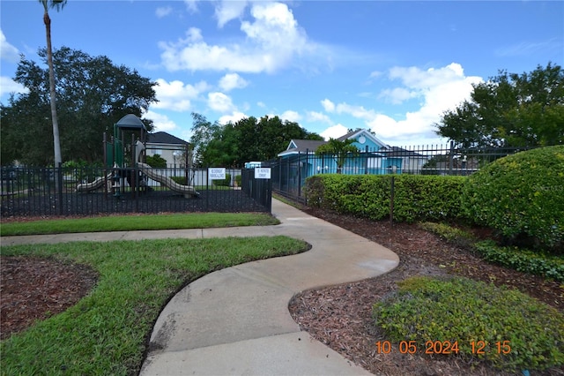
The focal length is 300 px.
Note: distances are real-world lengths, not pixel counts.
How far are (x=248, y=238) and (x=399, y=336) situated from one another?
401 centimetres

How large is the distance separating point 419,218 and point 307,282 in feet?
15.5

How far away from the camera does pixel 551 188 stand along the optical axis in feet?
14.0

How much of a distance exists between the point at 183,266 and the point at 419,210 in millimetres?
5698

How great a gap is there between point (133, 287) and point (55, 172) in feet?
26.5

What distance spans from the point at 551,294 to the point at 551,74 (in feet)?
80.3

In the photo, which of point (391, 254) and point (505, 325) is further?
point (391, 254)

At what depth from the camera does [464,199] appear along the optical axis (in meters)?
5.57

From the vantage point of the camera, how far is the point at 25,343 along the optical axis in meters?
2.54

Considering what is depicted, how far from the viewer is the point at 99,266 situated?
14.6 feet

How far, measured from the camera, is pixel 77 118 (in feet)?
78.4

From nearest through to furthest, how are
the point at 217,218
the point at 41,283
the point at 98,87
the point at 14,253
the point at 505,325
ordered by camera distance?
the point at 505,325 → the point at 41,283 → the point at 14,253 → the point at 217,218 → the point at 98,87

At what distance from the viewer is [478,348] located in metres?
2.40

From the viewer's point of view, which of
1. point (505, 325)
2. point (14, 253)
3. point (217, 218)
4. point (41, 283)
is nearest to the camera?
point (505, 325)

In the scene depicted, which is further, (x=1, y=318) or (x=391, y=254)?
(x=391, y=254)

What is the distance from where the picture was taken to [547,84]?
817 inches

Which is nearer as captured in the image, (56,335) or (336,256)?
(56,335)

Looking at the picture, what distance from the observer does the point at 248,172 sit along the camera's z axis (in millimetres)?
13484

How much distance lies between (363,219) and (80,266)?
6560mm

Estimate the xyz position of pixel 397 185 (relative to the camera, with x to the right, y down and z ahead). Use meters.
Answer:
(2.90, -0.06, 7.62)

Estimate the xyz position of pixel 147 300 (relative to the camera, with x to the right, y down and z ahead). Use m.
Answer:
(-1.49, 1.24, 3.35)

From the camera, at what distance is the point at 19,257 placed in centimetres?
495

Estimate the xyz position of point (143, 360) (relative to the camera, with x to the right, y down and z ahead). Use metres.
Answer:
(-1.11, 1.37, 2.41)
